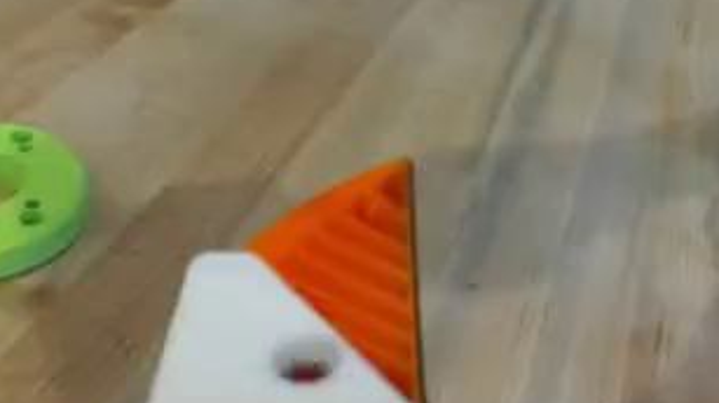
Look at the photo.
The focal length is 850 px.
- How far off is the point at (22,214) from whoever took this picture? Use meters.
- Approximately 0.369 m.
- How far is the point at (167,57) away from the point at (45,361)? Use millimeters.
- Approximately 222 mm.
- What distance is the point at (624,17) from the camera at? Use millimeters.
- Maybe 630 mm.
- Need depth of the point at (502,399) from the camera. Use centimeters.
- That's 35.0 cm.
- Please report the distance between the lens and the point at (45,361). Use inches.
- I'd say 13.3 in.
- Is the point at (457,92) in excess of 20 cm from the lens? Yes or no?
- Yes
